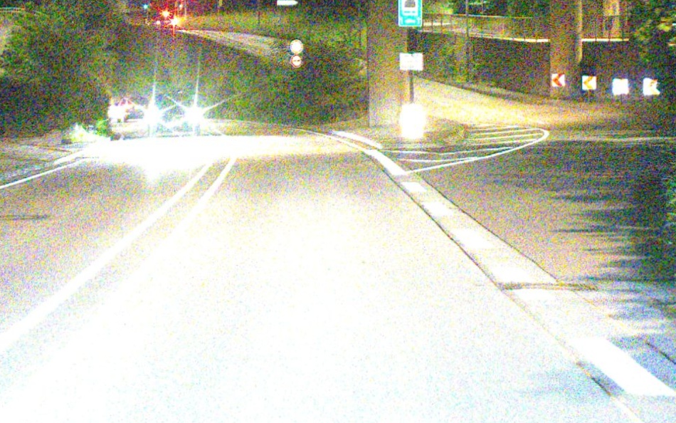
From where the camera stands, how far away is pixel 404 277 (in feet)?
69.1

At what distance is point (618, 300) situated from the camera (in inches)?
742

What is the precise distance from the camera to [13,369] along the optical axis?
13.9 meters

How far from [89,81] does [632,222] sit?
1751 inches

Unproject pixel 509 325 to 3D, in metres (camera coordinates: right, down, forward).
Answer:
(1.18, 0.78, 16.79)

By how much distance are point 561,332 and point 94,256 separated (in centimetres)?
827

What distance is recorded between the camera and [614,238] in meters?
26.6

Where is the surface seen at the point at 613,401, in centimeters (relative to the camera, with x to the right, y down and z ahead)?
(142, 97, 1259)

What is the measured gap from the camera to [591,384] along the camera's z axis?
1340 cm

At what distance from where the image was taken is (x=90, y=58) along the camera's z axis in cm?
7213

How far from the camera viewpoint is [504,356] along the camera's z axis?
14851 mm

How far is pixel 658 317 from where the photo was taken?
17267mm

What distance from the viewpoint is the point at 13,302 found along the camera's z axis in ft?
60.2

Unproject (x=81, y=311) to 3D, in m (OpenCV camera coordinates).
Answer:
(-1.87, 0.72, 17.79)
